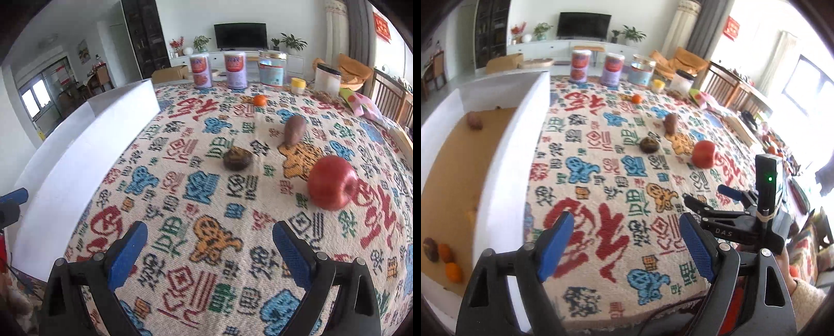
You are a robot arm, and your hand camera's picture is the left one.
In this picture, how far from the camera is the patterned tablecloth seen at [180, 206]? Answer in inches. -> Around 7.8 inches
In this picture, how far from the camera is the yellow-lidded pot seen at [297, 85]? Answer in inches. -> Around 14.1 inches
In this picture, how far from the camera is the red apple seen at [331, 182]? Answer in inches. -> Around 5.1 inches
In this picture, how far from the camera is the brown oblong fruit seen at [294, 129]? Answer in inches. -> Around 8.8 inches
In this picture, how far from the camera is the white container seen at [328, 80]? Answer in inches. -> Around 11.7 inches
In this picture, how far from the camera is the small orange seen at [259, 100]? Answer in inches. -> Around 12.9 inches
